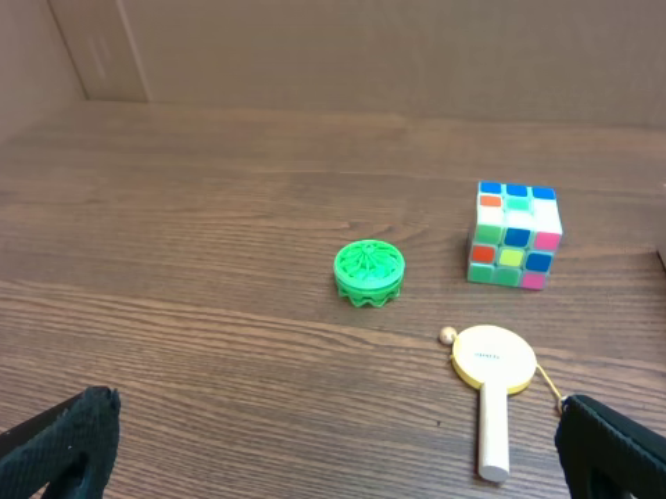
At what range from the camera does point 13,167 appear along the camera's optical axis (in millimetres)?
531

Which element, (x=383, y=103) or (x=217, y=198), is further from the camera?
(x=383, y=103)

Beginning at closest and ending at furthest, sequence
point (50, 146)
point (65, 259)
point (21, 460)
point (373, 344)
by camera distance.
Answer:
point (21, 460)
point (373, 344)
point (65, 259)
point (50, 146)

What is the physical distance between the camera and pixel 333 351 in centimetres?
30.0

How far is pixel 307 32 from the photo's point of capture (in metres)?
0.560

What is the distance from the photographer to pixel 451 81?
558 mm

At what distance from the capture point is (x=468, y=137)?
53.4 centimetres

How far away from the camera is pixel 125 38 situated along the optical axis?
2.033 ft

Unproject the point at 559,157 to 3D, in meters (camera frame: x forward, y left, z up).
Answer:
(0.488, -0.249, 0.101)

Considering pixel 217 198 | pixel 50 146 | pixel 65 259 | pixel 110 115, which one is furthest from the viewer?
pixel 110 115

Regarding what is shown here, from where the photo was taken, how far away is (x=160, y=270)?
372mm

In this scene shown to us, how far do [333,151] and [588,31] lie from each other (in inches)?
12.34

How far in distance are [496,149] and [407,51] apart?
163mm

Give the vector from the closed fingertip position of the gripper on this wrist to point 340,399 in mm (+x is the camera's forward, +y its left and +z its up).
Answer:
(176, -4, -57)

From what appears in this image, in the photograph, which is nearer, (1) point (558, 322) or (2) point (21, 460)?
(2) point (21, 460)

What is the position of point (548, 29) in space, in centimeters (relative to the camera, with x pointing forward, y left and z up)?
(49.9, -24.3, 24.8)

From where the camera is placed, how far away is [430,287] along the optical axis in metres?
0.340

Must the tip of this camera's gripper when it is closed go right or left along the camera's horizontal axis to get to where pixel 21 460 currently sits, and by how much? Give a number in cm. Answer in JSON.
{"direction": "left", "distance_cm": 4.8}

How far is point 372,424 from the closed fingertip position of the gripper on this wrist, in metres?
0.177

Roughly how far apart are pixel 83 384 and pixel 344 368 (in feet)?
0.547

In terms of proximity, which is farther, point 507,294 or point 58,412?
point 507,294

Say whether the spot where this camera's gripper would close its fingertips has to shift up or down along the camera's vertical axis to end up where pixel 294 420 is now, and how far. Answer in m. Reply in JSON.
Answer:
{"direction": "down", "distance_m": 0.066}

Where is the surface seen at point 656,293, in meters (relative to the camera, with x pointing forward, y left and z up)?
(0.325, -0.239, -0.032)

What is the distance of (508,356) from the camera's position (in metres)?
0.276

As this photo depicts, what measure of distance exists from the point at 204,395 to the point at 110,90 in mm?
577

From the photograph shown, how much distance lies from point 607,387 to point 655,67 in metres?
0.421

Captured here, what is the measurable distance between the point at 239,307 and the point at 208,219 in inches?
4.93
